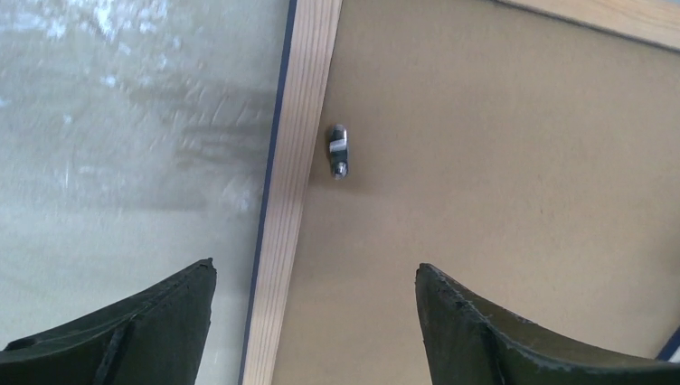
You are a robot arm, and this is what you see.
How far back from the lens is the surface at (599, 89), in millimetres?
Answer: 191 mm or so.
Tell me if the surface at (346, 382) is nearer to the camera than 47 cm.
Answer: Yep.
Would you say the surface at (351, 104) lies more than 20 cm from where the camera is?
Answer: Nope.
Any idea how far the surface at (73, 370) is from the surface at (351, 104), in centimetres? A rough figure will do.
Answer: Roughly 13 cm in a straight line.
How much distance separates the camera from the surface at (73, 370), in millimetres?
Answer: Roughly 64 mm.
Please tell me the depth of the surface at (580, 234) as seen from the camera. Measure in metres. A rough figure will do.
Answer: It's roughly 0.23 m from the lens.
